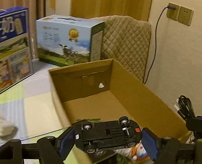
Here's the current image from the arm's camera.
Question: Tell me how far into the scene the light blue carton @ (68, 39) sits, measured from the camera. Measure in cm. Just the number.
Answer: 59.9

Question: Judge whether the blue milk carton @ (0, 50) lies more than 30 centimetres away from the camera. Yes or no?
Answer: Yes.

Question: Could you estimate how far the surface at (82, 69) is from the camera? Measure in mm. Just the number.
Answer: 466

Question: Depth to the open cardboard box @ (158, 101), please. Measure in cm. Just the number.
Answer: 35.3

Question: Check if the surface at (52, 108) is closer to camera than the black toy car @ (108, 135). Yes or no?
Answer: No.

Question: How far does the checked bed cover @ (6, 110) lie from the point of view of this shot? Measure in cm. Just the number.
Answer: 44.8

